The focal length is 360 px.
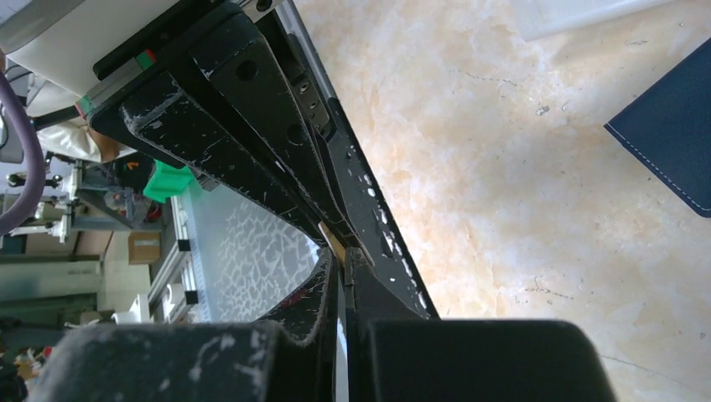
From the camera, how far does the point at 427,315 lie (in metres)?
0.330

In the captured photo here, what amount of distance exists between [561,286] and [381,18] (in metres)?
0.325

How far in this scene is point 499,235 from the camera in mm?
285

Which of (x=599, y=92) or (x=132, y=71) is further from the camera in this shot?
(x=599, y=92)

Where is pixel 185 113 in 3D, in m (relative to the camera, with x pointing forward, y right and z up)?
(0.115, -0.054, 0.029)

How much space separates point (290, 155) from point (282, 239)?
14.98 inches

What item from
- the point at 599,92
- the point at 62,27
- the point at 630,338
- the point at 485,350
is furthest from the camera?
the point at 599,92

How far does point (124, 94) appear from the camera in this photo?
110 mm

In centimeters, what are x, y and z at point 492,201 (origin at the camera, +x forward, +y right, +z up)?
(29.1, 11.0, 0.2)

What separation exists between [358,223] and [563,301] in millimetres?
214

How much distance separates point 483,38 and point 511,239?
0.171 metres

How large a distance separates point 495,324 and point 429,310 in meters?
0.311

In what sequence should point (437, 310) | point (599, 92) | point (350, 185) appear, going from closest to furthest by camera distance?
point (599, 92) → point (437, 310) → point (350, 185)

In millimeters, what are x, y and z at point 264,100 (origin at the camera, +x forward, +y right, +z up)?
(126, -32, 36)

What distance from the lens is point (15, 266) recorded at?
3.572m

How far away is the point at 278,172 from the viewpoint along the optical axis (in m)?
0.148

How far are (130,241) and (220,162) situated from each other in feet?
15.235

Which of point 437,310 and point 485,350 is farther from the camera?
point 437,310

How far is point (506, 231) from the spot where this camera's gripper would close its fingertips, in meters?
0.179

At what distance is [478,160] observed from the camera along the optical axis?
11.91 inches

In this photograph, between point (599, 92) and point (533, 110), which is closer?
point (599, 92)

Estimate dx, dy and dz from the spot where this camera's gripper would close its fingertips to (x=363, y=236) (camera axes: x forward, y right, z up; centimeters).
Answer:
(24.8, 1.2, -1.6)

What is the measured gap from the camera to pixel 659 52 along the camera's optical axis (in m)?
0.217

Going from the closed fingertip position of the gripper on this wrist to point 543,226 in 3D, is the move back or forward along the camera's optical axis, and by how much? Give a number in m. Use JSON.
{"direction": "forward", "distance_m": 0.111}

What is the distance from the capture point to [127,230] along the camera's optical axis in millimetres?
3951

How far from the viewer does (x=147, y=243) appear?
13.555 ft

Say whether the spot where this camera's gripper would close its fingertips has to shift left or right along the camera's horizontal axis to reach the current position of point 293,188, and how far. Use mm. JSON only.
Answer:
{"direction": "left", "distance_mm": 23}
